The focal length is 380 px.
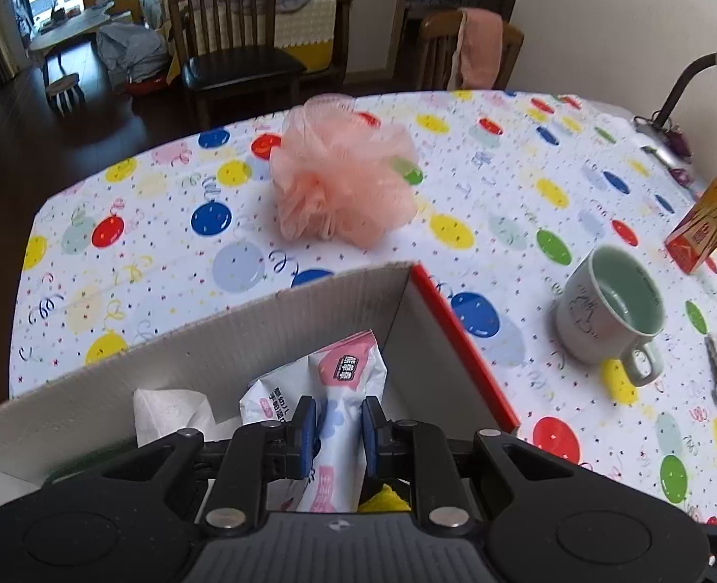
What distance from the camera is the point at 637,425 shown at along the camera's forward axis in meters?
0.253

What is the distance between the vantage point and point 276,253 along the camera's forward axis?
30.6 centimetres

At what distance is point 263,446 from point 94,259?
0.299m

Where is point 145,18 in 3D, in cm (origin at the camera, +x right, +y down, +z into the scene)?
(-188.6, -256.9, 241.7)

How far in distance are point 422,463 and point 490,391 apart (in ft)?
0.278

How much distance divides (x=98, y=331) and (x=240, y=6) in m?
1.544

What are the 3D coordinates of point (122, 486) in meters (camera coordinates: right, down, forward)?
(-0.046, 0.038, 0.057)

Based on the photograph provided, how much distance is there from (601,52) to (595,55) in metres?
0.024

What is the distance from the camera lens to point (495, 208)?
1.222 feet

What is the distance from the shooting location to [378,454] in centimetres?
9.3

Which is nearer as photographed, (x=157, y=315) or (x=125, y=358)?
(x=125, y=358)

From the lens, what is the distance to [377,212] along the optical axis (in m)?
0.285

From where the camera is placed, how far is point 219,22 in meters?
1.205

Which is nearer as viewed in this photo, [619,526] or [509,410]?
[619,526]

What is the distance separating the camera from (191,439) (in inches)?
3.31

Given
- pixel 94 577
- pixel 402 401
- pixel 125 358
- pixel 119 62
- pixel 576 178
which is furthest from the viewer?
pixel 119 62

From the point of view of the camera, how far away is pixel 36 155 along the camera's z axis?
4.842ft
